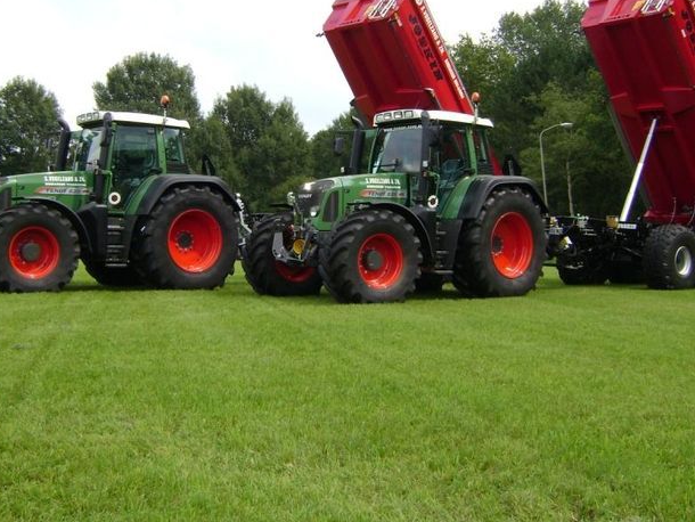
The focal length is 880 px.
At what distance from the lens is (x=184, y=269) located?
499 inches

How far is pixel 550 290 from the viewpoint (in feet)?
45.3

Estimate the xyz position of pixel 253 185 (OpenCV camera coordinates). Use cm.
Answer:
(-528, -426, 4965)

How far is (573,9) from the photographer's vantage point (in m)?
68.3

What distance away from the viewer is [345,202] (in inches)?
433

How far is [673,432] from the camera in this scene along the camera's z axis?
427cm

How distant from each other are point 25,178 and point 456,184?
5.94 metres

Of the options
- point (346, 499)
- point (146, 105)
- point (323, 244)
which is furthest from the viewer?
point (146, 105)

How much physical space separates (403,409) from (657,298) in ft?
27.6

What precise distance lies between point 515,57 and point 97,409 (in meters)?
58.7

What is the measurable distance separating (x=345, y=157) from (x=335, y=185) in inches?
58.6

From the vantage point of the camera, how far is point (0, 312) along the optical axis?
360 inches

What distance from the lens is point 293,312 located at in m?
9.44

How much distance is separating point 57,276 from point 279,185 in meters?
38.0

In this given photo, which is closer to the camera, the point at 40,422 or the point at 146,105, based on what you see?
the point at 40,422

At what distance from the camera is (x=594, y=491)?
3.46 meters

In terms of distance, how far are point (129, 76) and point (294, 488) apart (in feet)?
156

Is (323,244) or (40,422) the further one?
(323,244)

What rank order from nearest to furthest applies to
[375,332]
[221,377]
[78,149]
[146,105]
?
[221,377]
[375,332]
[78,149]
[146,105]

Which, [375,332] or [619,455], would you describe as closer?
[619,455]

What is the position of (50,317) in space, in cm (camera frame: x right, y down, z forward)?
(-297, 56, 888)

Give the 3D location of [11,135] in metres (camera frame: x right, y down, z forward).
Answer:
(-20.86, -7.83, 54.85)

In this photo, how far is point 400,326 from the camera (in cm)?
822
